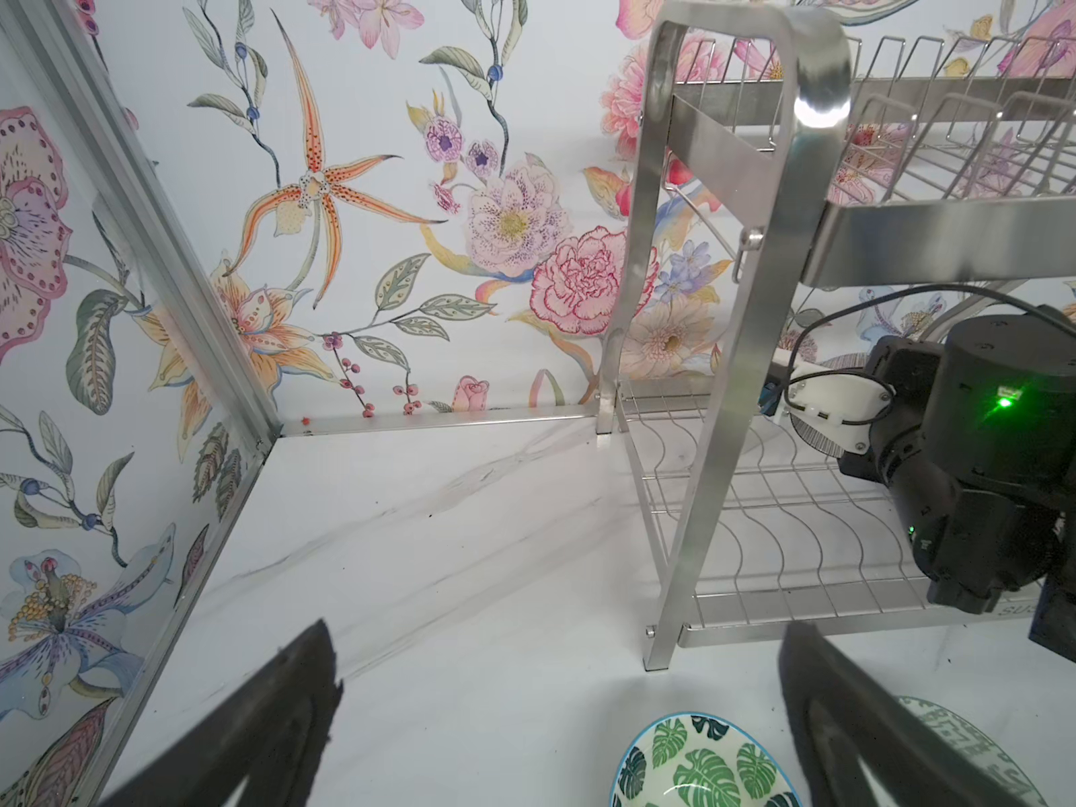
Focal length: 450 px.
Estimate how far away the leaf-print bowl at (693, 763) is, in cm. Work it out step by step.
Physical span ≈ 9.9 cm
Opposite edges: (621, 759), (773, 759)
Span in the image = 773 - 621 = 152 px
Distance from the camera = focal length × physical span / span in the image = 450 × 9.9 / 152 = 29.3 cm
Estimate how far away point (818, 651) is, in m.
0.082
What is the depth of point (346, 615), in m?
0.416
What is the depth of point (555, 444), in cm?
57.4
